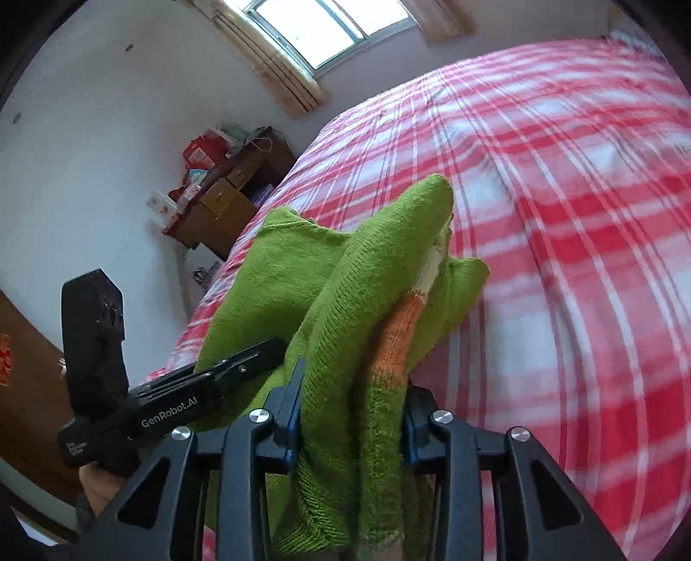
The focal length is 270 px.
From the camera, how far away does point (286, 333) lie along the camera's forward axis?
0.655 feet

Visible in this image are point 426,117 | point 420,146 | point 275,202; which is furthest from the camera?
point 275,202

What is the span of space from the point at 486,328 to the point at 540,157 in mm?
203

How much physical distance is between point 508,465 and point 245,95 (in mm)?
2632

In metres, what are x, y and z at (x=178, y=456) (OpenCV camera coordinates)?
(-0.048, 0.046, 0.054)

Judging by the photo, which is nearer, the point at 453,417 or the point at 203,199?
the point at 453,417

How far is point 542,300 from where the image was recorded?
0.134m

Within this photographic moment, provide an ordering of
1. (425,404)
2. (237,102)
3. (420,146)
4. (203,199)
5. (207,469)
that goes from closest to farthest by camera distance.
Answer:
(207,469) → (425,404) → (420,146) → (203,199) → (237,102)

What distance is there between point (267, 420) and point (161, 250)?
6.954 ft

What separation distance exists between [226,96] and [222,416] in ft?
8.737

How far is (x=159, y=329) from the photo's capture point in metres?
1.545

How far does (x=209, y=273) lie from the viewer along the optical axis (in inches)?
71.40

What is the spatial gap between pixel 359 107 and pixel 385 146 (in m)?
0.773

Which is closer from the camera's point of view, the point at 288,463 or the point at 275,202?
the point at 288,463

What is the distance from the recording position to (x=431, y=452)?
0.065 meters

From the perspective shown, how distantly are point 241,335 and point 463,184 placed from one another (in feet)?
0.848

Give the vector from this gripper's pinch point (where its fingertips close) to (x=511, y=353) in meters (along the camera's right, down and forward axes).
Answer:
(0.094, -0.003, 0.001)

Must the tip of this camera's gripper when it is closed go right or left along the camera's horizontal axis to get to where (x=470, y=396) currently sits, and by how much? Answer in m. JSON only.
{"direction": "right", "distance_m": 0.069}

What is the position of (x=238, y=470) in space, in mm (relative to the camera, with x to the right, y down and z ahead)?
(-28, 45, 53)

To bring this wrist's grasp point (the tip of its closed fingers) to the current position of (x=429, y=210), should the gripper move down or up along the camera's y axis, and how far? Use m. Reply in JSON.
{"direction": "up", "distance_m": 0.073}

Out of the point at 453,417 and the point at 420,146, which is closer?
the point at 453,417

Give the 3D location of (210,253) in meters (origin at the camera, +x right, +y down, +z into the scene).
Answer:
(-1.003, -0.304, 1.737)

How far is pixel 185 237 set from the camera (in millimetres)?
1677

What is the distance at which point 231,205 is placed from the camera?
1.588 metres

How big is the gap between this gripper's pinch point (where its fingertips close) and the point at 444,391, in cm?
6.2

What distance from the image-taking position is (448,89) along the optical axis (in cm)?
48.3

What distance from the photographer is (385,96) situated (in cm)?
85.2
